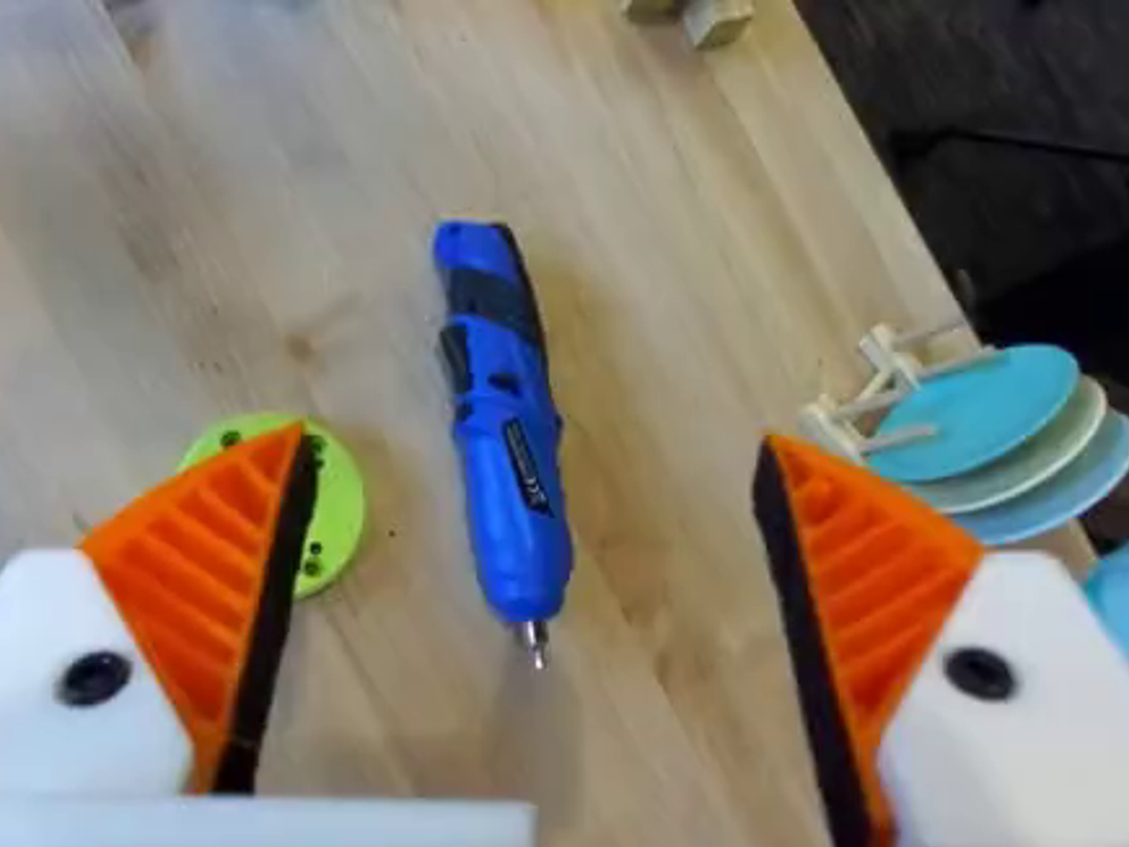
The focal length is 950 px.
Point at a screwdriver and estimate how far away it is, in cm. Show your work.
Location: (501, 415)
Opposite edges: (481, 224), (531, 623)
Span in pixels = sqrt((531 - 481)**2 + (623 - 224)**2) = 402 px
Real span ~ 20.1 cm
Depth = focal length * real span / span in pixels = 950 * 20.1 / 402 = 47.5 cm
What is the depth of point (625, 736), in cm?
48.9
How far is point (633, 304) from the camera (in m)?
0.543
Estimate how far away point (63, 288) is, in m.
0.445
